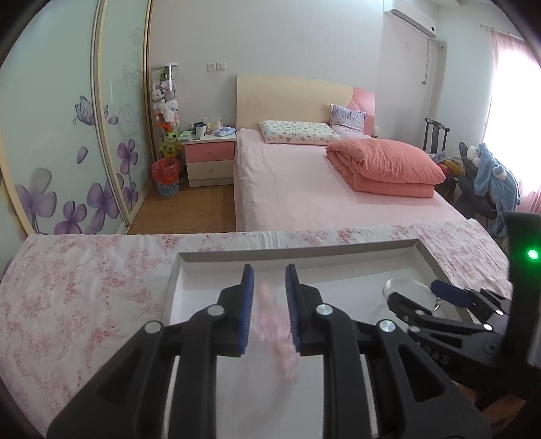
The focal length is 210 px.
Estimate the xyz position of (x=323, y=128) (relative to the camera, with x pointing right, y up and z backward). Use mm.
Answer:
(489, 835, -1712)

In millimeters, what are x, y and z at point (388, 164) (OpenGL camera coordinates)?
(631, 300, -949)

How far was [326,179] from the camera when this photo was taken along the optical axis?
3.721ft

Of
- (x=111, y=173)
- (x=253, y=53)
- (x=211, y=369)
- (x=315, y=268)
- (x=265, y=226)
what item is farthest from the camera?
(x=253, y=53)

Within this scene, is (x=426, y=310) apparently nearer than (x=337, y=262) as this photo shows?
Yes

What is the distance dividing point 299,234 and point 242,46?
197.3 cm

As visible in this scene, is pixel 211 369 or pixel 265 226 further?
pixel 265 226

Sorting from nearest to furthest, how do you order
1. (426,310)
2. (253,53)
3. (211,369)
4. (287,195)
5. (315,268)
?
(211,369) → (426,310) → (315,268) → (287,195) → (253,53)

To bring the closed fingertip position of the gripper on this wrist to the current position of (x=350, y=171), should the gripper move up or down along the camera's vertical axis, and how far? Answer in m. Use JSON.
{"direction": "up", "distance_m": 0.320}

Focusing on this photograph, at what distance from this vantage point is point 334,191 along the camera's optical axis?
1038mm

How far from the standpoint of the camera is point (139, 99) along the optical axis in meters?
1.329

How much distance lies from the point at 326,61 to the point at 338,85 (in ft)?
0.938

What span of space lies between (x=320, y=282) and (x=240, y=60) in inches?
79.28

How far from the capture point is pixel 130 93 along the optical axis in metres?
1.157

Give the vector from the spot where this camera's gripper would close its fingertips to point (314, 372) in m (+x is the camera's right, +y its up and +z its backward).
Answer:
(0.040, -0.100, -0.014)

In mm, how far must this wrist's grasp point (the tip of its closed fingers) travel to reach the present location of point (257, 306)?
85

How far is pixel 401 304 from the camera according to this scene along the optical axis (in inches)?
5.49

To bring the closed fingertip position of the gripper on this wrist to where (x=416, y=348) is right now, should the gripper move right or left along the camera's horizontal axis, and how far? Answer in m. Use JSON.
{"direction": "right", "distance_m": 0.052}

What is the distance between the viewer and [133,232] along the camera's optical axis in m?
1.302

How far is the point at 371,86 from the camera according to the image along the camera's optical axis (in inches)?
69.13

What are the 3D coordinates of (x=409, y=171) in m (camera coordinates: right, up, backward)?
(0.790, 0.279, -0.954)

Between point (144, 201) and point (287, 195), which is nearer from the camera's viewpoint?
point (287, 195)

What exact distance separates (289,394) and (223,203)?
5.245ft

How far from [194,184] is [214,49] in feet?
4.316

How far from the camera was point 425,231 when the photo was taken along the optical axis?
32.0cm

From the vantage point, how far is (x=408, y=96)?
1835mm

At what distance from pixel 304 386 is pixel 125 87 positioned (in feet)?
6.173
